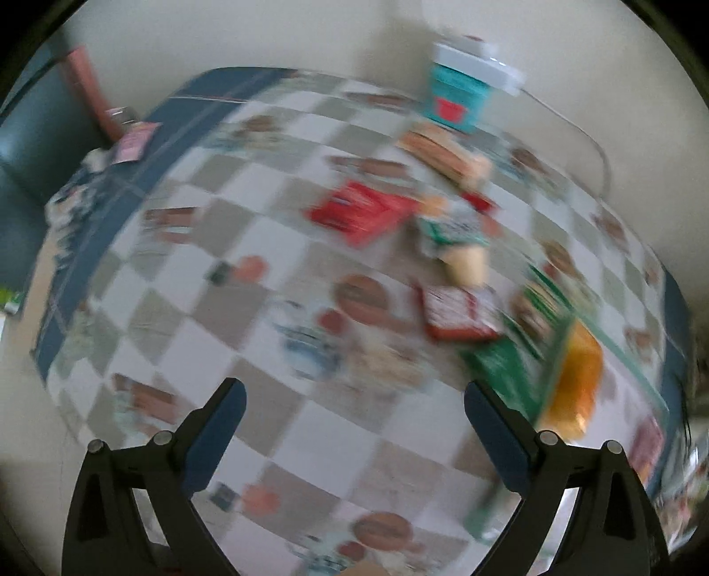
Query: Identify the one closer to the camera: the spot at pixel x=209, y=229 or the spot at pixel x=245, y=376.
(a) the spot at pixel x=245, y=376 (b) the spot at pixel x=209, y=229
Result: (a) the spot at pixel x=245, y=376
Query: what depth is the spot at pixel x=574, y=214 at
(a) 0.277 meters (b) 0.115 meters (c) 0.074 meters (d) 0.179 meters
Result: (a) 0.277 meters
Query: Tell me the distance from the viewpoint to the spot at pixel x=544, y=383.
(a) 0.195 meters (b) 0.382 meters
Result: (a) 0.195 meters
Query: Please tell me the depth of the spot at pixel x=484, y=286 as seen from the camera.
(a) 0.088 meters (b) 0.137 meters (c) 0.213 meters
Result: (c) 0.213 meters
